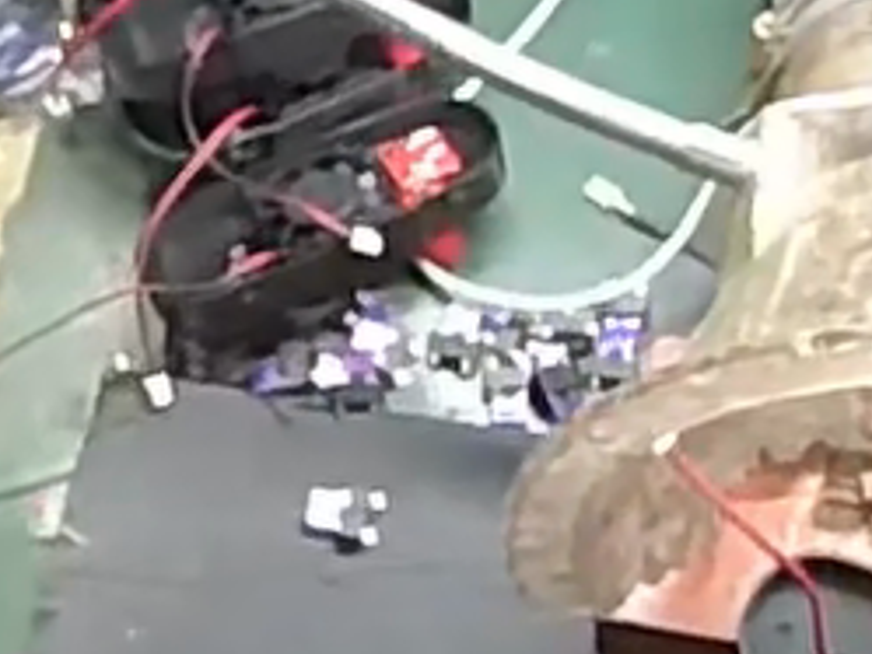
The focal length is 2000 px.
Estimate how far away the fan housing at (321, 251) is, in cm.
62.3
